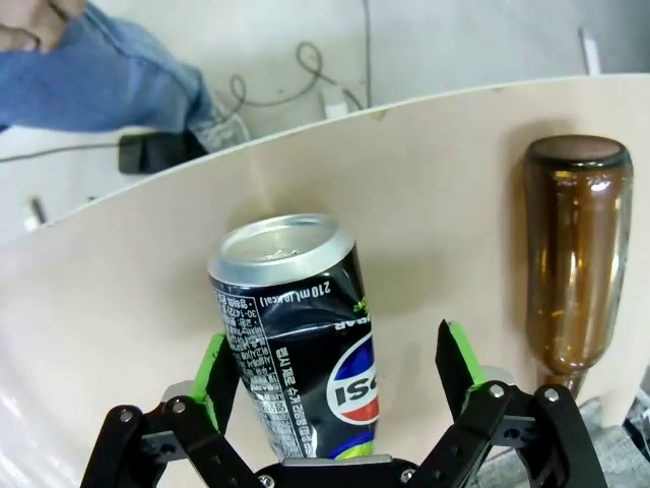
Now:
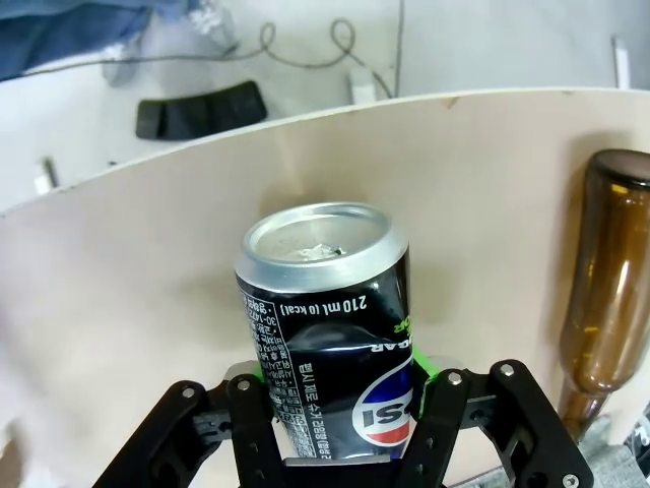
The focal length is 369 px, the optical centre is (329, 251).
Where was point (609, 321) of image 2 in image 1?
[570, 302]
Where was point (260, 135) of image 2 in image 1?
[222, 161]
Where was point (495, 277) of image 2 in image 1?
[450, 270]
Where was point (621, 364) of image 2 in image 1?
[588, 341]
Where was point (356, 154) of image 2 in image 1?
[304, 170]
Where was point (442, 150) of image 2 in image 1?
[382, 159]
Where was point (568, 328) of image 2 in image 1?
[531, 313]
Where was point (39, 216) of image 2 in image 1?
[35, 247]
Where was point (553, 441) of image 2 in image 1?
on the gripper
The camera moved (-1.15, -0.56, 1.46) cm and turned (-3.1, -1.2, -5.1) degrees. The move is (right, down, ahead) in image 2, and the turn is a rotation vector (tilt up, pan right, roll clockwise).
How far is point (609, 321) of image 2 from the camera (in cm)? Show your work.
Match in image 1: (570, 302)
Lens distortion: too large to triangulate
Depth by eye ~ 11.8 cm
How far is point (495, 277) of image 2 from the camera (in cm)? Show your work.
Match in image 1: (450, 270)
Lens distortion: too large to triangulate
Depth by eye ~ 13.6 cm
